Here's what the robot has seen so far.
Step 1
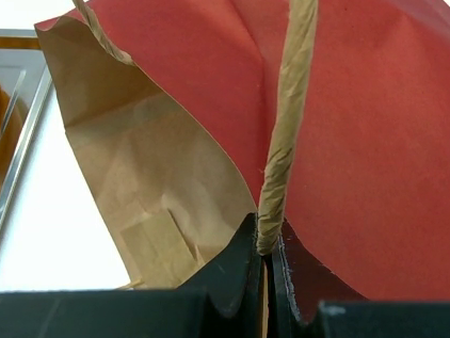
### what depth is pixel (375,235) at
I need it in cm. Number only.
26.8

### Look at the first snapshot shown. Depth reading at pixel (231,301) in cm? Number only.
7.3

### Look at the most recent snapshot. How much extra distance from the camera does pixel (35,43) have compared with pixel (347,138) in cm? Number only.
18.3

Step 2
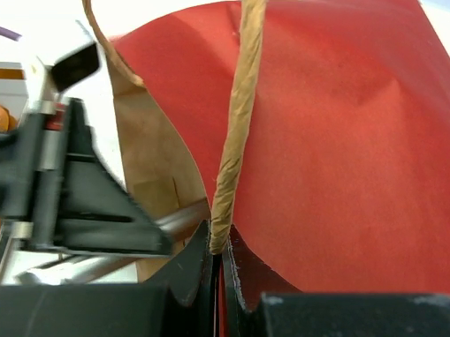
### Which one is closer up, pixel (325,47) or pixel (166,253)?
pixel (166,253)

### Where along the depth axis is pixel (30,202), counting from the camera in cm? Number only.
20.1

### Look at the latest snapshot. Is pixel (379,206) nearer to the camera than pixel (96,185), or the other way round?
pixel (96,185)

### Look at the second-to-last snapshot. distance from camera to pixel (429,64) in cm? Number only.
31.5

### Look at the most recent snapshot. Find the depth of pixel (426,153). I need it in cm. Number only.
30.8

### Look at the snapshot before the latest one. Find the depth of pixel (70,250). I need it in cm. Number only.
39.0

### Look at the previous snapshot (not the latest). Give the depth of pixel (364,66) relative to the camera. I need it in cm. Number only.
31.7

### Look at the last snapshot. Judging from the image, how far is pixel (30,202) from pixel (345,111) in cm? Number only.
25.1

